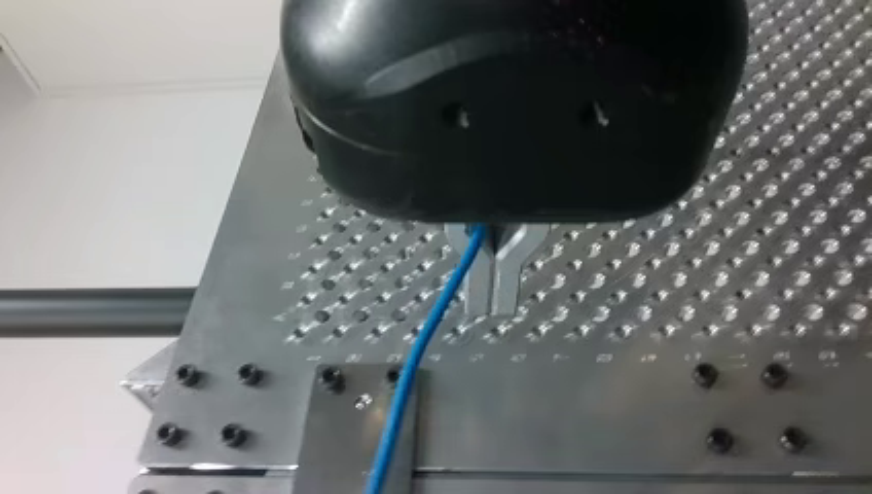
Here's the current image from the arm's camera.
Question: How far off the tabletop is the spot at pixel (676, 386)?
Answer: About 0.0 centimetres

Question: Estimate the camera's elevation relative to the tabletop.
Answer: About 26.7 centimetres

